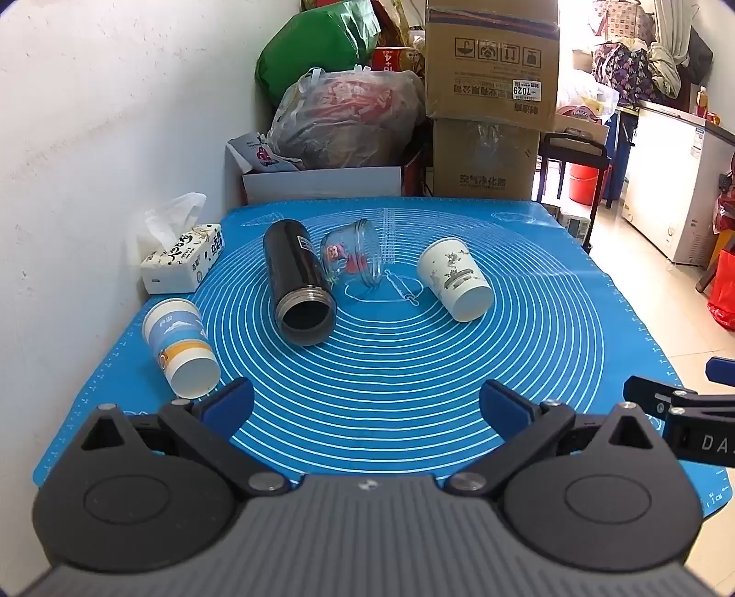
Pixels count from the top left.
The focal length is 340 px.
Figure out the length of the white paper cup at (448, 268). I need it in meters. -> 0.097
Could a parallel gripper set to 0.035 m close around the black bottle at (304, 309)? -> no
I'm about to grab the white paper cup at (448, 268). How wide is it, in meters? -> 0.056
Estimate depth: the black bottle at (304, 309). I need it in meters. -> 0.332
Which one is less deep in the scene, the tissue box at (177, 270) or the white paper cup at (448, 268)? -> white paper cup
